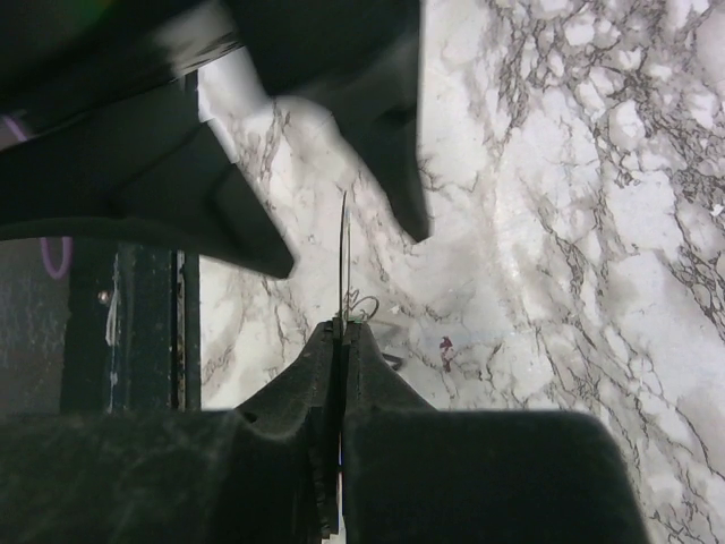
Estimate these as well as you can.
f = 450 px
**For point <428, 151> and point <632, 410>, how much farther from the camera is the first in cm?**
Around 9.2 cm

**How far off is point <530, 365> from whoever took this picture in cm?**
Around 29.7 cm

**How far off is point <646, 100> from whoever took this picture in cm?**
Around 31.8 cm

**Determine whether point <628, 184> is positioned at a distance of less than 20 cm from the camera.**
No

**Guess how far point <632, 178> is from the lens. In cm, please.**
Around 30.7 cm

